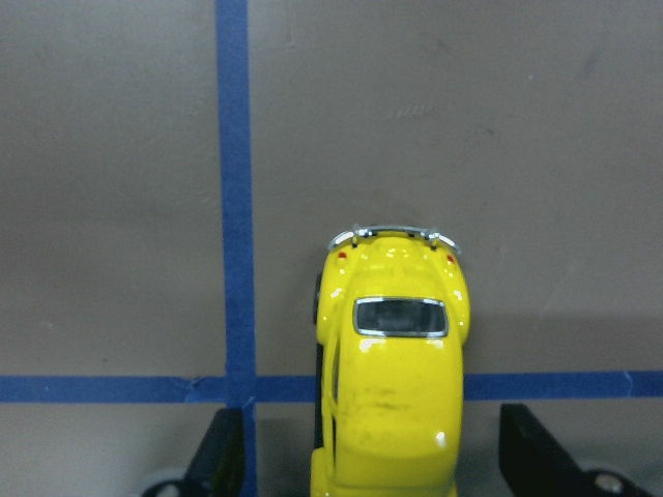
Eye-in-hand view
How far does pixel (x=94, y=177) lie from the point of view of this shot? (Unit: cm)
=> 16.0 centimetres
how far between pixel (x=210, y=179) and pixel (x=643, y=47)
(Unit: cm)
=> 14.9 centimetres
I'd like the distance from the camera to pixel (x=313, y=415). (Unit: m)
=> 0.171 metres
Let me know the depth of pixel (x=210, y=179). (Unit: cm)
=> 16.0 centimetres
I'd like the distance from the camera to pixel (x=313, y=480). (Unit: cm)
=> 15.0 centimetres
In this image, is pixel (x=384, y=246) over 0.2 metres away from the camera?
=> no
